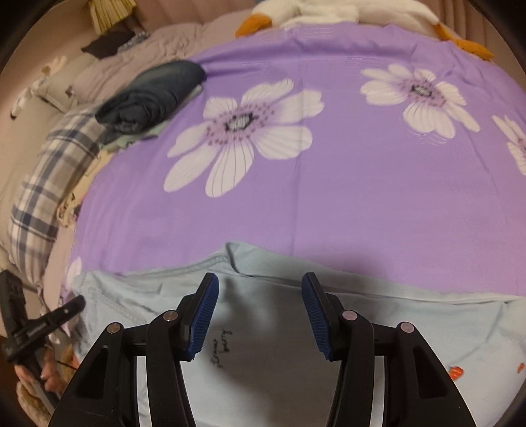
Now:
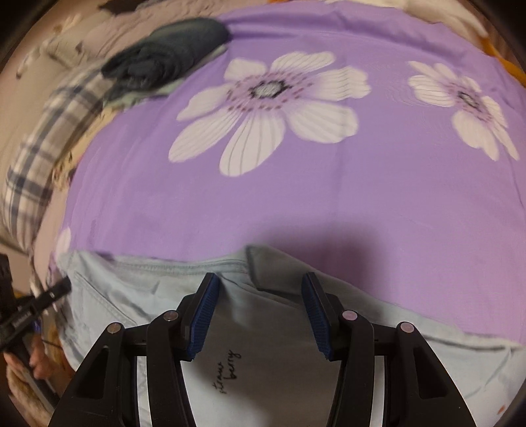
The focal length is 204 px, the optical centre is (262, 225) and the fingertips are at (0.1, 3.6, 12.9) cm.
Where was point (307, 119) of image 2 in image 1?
[270, 142]
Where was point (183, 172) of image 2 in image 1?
[178, 199]
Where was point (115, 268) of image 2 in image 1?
[125, 279]
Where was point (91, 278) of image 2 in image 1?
[104, 291]
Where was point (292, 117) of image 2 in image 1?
[259, 143]
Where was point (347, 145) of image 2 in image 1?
[302, 157]
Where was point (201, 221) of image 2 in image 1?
[194, 234]
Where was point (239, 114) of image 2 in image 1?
[218, 147]
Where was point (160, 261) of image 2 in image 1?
[163, 268]
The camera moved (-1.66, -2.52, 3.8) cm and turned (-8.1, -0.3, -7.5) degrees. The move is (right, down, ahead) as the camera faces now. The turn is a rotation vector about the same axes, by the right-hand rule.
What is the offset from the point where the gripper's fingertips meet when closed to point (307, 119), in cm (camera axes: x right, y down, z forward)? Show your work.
Match in image 1: (270, 142)
Lens distortion: too large to triangulate
Depth ≈ 17.2 cm
Right of the camera ≈ 4.3 cm
Down from the camera ≈ -10.2 cm
Offset = (right, down, depth) − fingertips = (4.3, -10.2, 17.2) − (0.1, 3.6, 12.9) = (4.2, -13.8, 4.3) cm
Would closing now pinch that exact spot? no
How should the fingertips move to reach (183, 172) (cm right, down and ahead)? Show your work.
Match in image 1: (178, 199)
Lens distortion: small
Without the rotation = (178, 199) rotated by (8.1, 0.3, 7.5) degrees = (183, 158)
Shift in y = 158 − 172 = -14 px
Pixels from centre = 158 − 225 = -67 px
Depth = (focal length × move down − pixels from centre × move ahead) / shift = (204 × (-2.52) − (-67) × 3.8) / (-14) = (-514.08 − (-254.6)) / (-14) = -259.48 / (-14) = 18.5 cm
Right of the camera ≈ -7.7 cm
Down from the camera ≈ -5.2 cm
Offset = (right, down, depth) − fingertips = (-7.7, -5.2, 18.5) − (0.1, 3.6, 12.9) = (-7.8, -8.8, 5.6) cm
Would closing now pinch that exact spot? no
